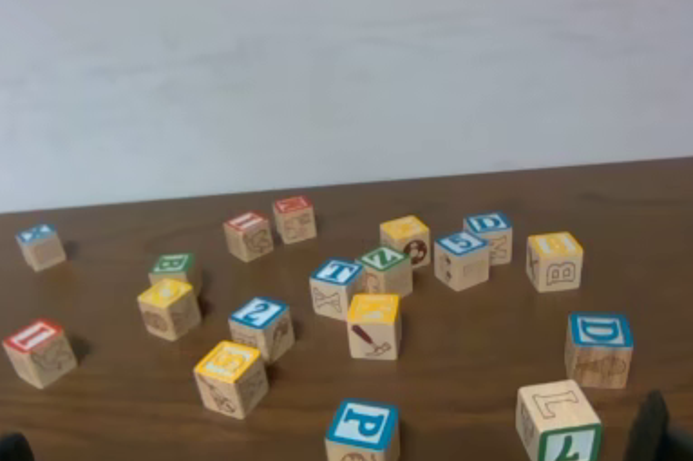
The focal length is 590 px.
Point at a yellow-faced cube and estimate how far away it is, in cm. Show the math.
Pixel: (230, 375)
Edge pixels: (205, 406), (259, 352)
Apparent size = √((259 - 205)² + (406 - 352)²) = 76 px
Physical size ≈ 4.7 cm
Distance from the camera = focal length · physical size / apparent size = 590 · 4.7 / 76 = 36.5 cm
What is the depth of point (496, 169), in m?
0.608
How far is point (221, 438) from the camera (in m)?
0.333
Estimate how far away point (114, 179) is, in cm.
64.7
